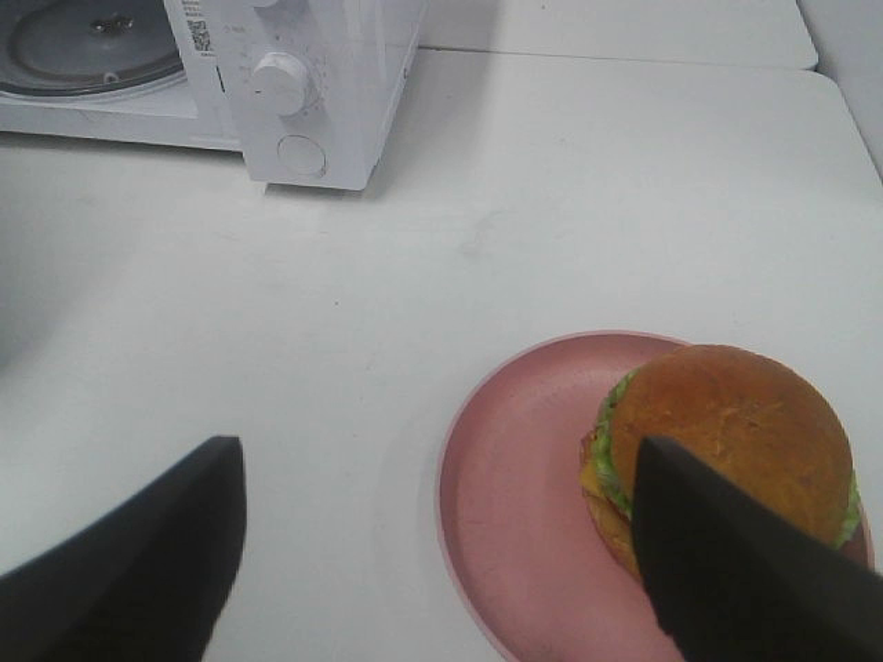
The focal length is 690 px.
**Quick one: fingertip distance to the burger @ 731,442?**
205 mm

